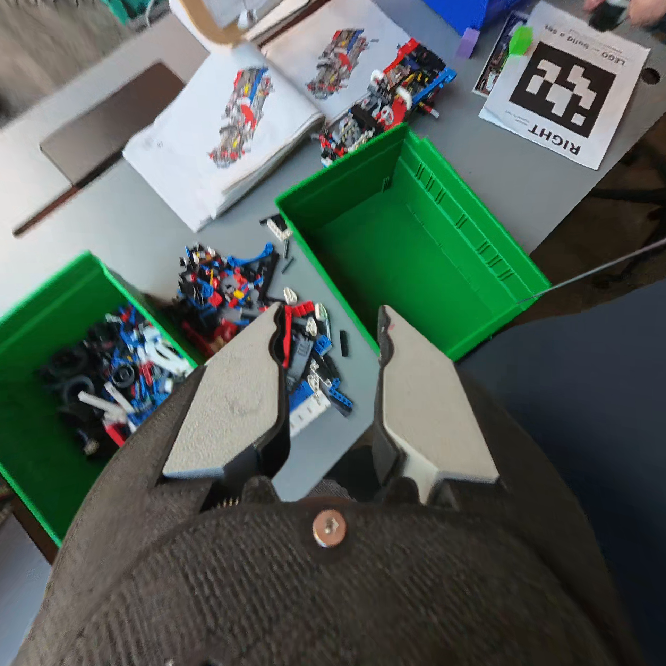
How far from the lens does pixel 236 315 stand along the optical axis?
42.5 centimetres

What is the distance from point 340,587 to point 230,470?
1.28 inches

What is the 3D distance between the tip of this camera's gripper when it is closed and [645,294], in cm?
20.0

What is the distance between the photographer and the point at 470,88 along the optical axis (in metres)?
0.496

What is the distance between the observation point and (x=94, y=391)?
1.245ft

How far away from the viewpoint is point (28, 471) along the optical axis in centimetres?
30.1

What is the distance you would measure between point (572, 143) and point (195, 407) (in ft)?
2.287

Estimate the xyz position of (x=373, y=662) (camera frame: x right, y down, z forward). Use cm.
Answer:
(0.5, 4.4, 3.7)

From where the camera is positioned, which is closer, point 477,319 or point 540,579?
point 540,579

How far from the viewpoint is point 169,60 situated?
1.618ft

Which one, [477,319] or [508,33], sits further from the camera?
[508,33]

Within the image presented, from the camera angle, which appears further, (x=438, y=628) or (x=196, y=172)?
(x=196, y=172)

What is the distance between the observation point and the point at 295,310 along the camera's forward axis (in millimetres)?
421

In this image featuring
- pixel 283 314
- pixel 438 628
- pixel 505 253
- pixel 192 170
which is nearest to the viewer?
pixel 438 628

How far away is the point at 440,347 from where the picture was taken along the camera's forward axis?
41.8cm

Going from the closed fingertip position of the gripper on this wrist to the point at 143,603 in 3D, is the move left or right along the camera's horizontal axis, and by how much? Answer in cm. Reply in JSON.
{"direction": "left", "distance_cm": 2.8}

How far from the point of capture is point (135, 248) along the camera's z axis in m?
0.438

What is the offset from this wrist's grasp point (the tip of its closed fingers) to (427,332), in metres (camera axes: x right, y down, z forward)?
(0.144, 0.014, 0.270)

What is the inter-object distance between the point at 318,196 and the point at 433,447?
0.379m

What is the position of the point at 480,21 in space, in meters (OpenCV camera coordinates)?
(0.250, -0.529, 0.474)

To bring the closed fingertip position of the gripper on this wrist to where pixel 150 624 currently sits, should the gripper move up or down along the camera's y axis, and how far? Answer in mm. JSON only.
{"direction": "down", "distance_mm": 56}

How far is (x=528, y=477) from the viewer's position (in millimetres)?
61

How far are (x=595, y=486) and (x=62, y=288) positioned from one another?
1.655 ft

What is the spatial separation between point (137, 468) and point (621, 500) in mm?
171

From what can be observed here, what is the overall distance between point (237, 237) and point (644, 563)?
0.492 meters

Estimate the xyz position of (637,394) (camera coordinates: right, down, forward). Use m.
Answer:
(0.153, 0.031, 0.141)

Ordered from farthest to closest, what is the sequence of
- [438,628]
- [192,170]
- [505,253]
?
[192,170], [505,253], [438,628]
